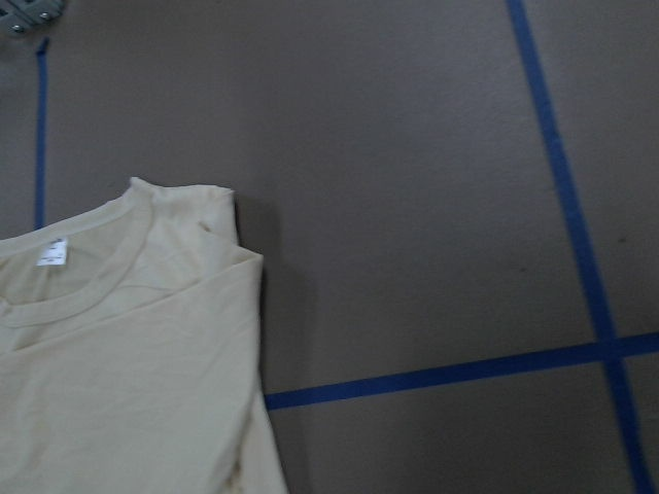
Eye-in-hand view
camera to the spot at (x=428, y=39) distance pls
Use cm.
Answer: 33.2 centimetres.
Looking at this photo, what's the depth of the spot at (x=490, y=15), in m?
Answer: 0.322 metres.
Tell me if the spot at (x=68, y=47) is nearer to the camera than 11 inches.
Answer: No.
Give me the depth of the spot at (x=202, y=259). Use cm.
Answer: 34.4 centimetres.
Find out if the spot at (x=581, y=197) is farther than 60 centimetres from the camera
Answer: No.
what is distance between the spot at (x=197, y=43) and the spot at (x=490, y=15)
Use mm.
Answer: 231 millimetres.
